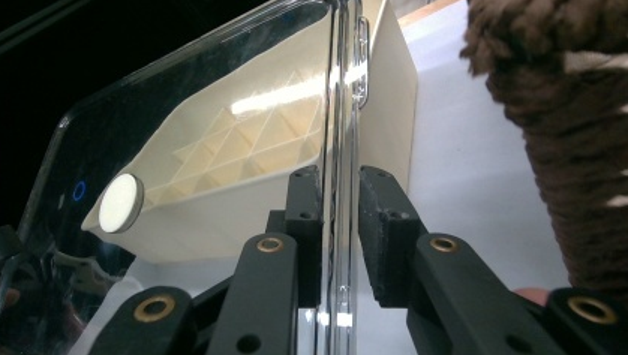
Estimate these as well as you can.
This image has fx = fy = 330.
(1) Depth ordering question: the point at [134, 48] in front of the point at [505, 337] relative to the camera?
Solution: no
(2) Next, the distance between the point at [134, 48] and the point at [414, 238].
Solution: Straight line: 130.1 cm.
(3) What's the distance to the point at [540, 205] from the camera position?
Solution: Its depth is about 15.2 cm.
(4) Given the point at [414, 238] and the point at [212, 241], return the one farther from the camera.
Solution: The point at [212, 241] is the more distant one.
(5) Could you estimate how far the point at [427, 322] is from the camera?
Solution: It's 6.7 cm away.
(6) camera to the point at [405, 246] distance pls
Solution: It's about 7.6 cm away.
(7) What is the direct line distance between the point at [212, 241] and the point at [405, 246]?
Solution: Close to 19.1 cm.
